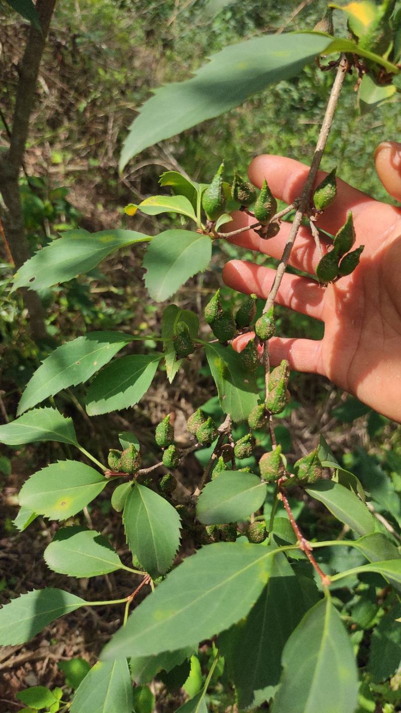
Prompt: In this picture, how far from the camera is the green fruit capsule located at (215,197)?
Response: About 30.2 centimeters from the camera.

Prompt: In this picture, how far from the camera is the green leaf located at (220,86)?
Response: About 23.0 centimeters from the camera.

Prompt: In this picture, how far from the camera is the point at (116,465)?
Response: About 32.0 centimeters from the camera.

